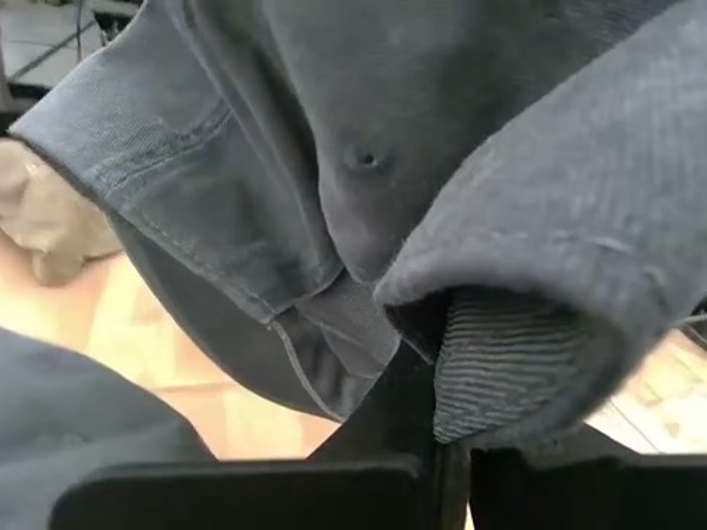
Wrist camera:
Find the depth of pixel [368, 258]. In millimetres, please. 126
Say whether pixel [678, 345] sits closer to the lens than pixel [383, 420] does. nope
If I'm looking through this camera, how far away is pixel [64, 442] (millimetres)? 187
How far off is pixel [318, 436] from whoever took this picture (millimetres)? 330
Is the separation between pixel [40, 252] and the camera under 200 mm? nope
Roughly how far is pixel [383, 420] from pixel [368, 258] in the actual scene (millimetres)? 63
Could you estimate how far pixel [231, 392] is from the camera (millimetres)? 355
